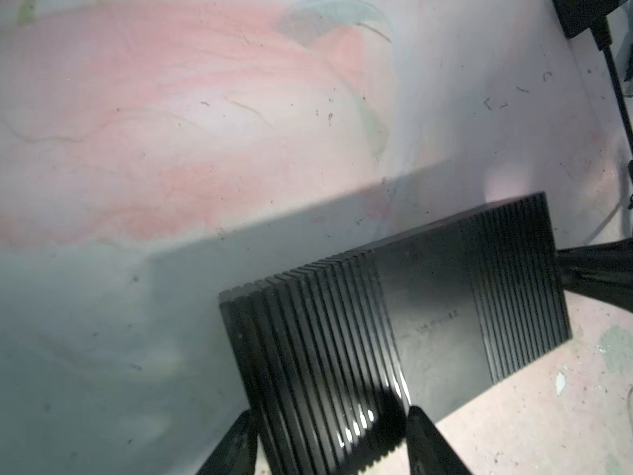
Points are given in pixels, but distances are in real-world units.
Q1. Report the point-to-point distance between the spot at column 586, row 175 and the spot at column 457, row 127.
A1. Roughly 109 millimeters

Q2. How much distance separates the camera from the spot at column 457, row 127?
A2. Roughly 146 millimeters

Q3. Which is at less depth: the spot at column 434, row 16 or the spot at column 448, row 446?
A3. The spot at column 448, row 446

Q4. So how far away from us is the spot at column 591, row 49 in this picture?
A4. Roughly 187 millimeters

